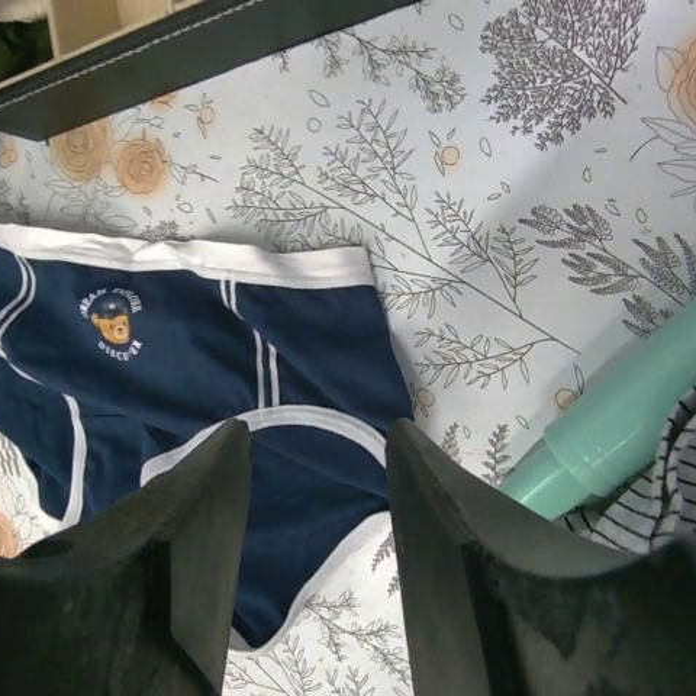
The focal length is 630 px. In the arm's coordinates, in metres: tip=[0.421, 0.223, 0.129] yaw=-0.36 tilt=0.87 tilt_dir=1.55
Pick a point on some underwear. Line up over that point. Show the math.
Underwear: at (112, 344)
Going straight down, the gripper lands at: (430, 379)
Gap right in the picture ≈ -0.155 m
Gap up in the picture ≈ 0.014 m
Picture right, in the arm's axes = (cos(yaw), sin(yaw)) = (cos(-0.36), sin(-0.36)) = (0.936, -0.352)
Picture up, in the arm's axes = (-sin(yaw), cos(yaw)) = (0.352, 0.936)
Move = gap right × picture right + gap up × picture up = -0.155 × (0.936, -0.352) + 0.014 × (0.352, 0.936) = (-0.140, 0.068) m
New position = tip + move = (0.421, 0.223) + (-0.140, 0.068) = (0.281, 0.291) m
Length of the move = √((-0.140)² + 0.068²) = 0.156 m
Already lined up (within 0.02 m)? 0.156 ≥ 0.02, so no
